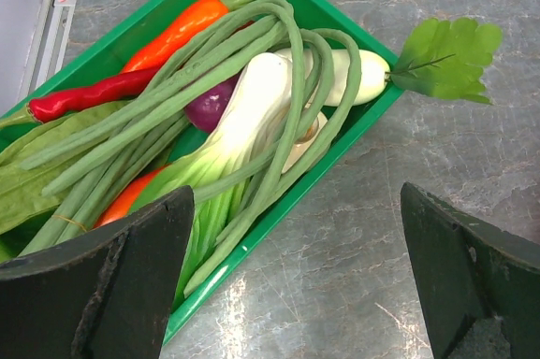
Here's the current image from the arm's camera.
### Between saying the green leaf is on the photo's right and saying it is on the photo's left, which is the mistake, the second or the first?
the second

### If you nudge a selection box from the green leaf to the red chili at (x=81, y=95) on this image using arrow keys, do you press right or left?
left

